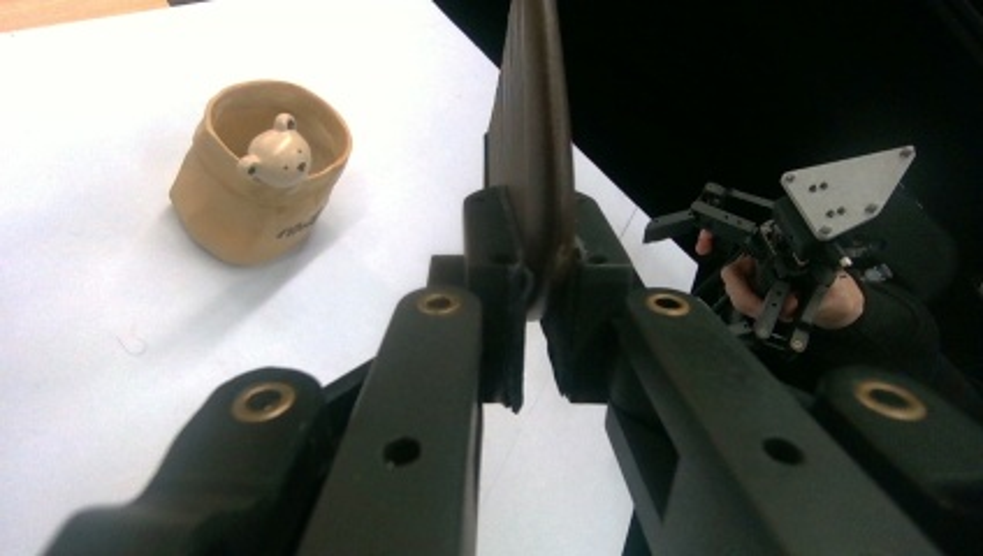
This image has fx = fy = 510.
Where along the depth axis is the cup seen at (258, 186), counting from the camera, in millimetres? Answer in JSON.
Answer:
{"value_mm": 244}
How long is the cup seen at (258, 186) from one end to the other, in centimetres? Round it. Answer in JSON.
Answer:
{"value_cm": 11}
